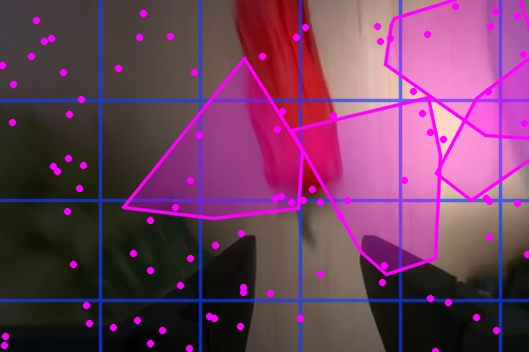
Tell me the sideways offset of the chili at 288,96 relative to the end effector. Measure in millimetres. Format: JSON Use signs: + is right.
{"right_mm": -7}

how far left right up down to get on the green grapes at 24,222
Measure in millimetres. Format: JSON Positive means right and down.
{"right_mm": -100, "down_mm": -2}

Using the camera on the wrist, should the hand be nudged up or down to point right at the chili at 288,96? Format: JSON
{"value": "up"}

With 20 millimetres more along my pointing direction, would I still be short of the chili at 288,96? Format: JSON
{"value": true}

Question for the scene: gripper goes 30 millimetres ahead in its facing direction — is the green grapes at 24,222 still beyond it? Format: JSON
{"value": false}

